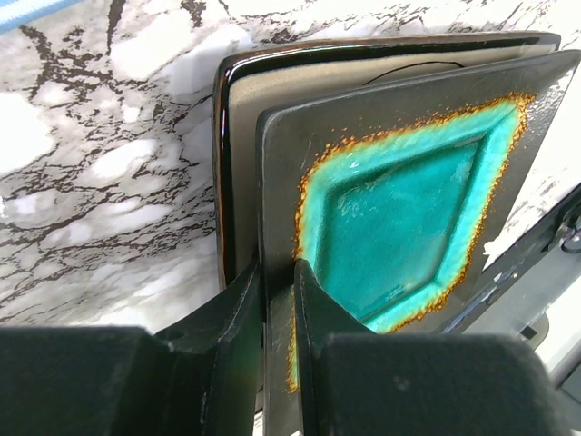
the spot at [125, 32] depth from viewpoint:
9.7 cm.
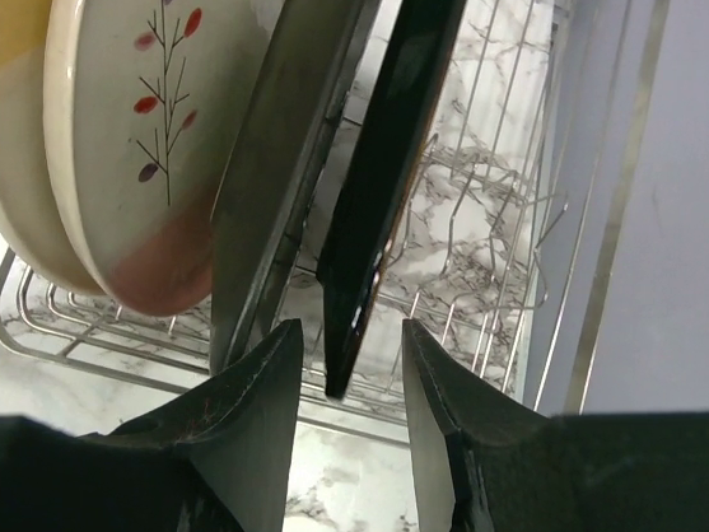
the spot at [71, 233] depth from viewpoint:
16.8 cm.
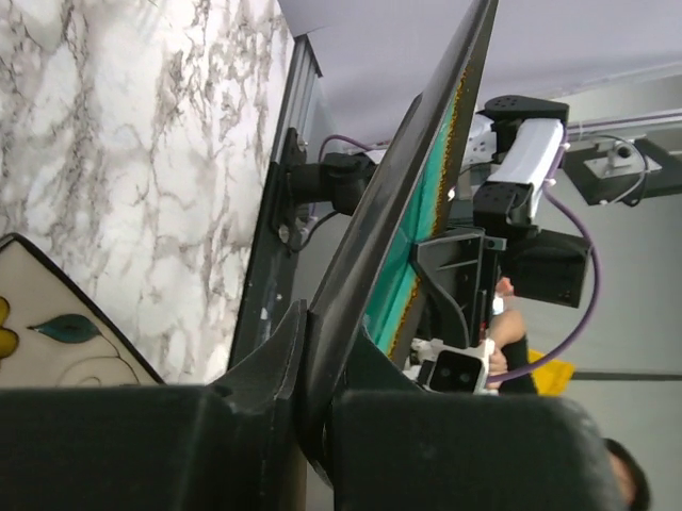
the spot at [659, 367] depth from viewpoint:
244.3 cm.
